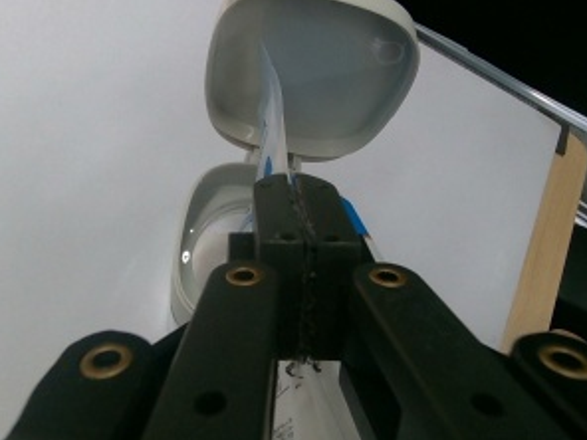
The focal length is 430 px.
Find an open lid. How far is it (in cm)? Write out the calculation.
Location: (316, 64)
Opposite edges: (207, 73), (415, 73)
Apparent size = 415 - 207 = 208 px
Physical size: about 7.5 cm
Depth = focal length * physical size / apparent size = 430 * 7.5 / 208 = 15.5 cm
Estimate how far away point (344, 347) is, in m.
0.088
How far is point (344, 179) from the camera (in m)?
0.327
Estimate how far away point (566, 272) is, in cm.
37.2
